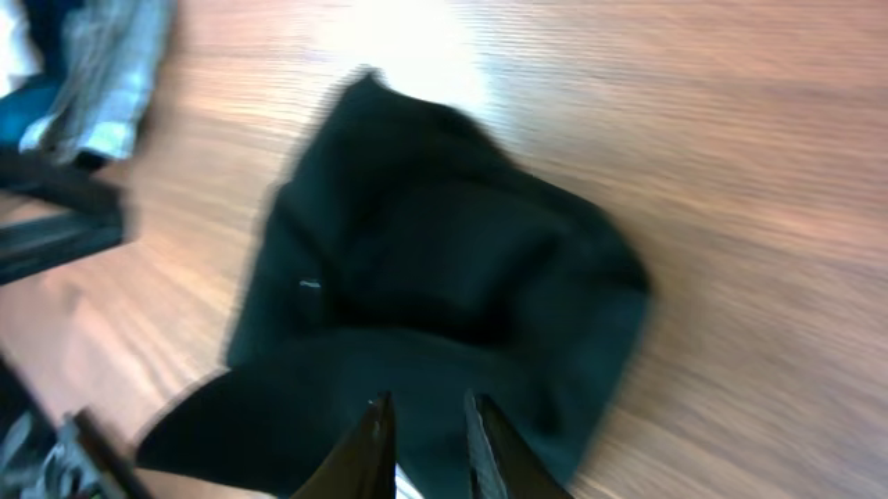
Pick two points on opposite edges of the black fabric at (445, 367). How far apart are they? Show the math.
True span ≈ 17.5 cm
Edge pixels: (256, 265), (588, 444)
Span in the image = √((588 - 256)² + (444 - 265)²) = 377 px
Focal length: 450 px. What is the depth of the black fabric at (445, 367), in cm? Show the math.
Depth = focal length · true span / span in the image = 450 · 17.5 / 377 = 20.9 cm
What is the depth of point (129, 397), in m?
0.439
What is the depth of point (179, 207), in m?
0.397
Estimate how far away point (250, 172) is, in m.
0.340
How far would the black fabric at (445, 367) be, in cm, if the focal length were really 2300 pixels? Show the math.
Depth = focal length · true span / span in the image = 2300 · 17.5 / 377 = 106.8 cm
